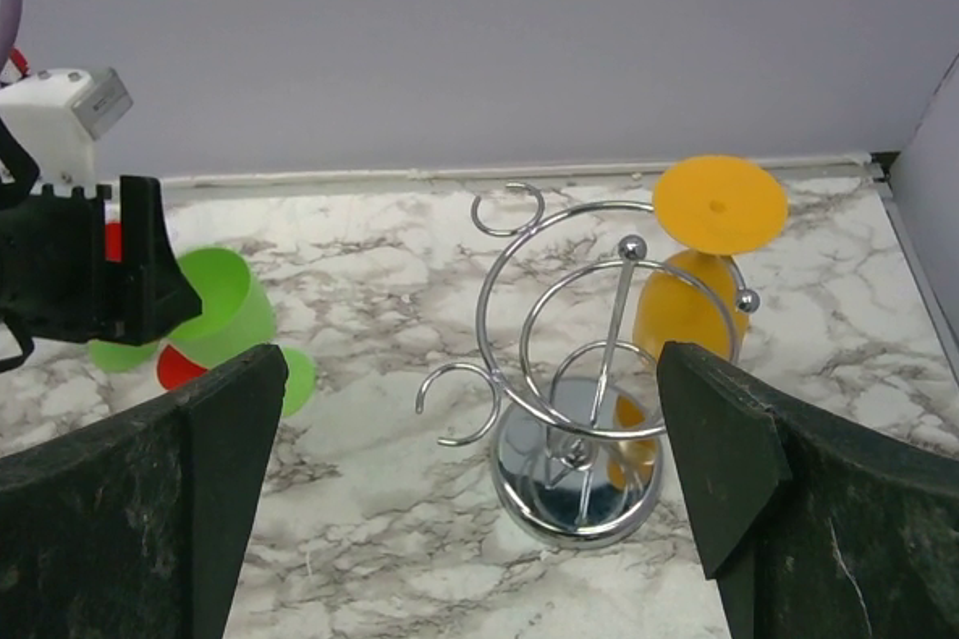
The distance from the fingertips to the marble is 0.43 metres.
